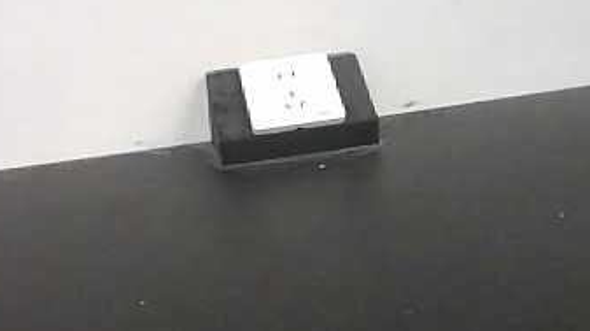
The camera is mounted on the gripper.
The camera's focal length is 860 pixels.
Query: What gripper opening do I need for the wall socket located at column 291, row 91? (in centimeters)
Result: about 8.6 cm
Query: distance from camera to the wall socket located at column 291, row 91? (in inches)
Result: about 31.8 in
